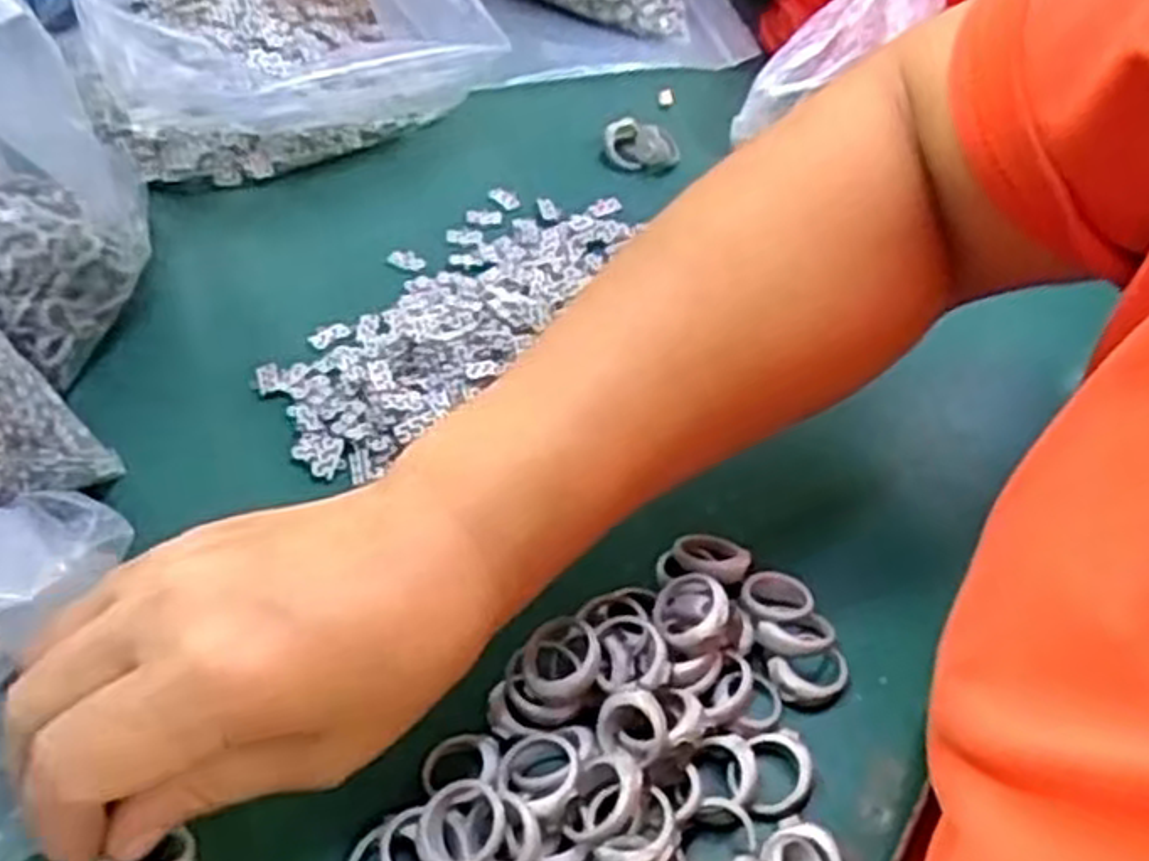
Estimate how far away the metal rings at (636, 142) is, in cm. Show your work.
Edge pixels: (601, 148), (678, 148)
True size ≈ 3.4 cm
Apparent size = 678 - 601 = 77 px
Focal length ≈ 1120 px
Distance = focal length * true size / apparent size = 1120 * 3.4 / 77 = 49.5 cm
